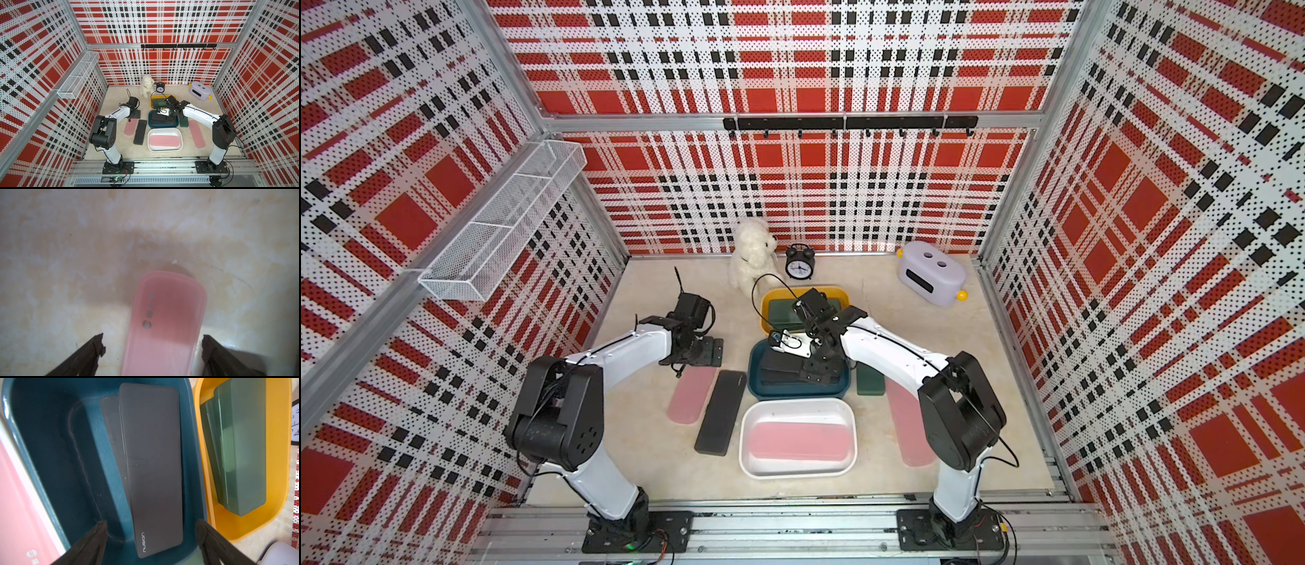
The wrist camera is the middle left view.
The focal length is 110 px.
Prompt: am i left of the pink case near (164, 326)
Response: yes

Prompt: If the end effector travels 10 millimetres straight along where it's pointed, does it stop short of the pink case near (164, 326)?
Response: yes

